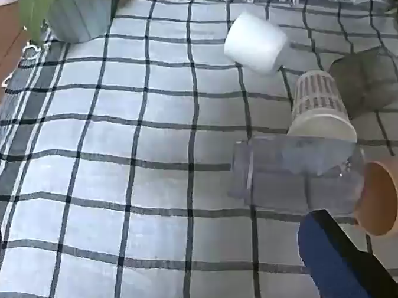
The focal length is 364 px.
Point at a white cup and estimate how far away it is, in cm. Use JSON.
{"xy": [258, 44], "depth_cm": 41.3}
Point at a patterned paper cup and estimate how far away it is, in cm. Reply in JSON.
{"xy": [320, 102], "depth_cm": 32.5}
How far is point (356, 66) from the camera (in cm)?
37.1
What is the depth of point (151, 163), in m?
0.372
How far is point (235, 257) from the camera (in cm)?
29.7
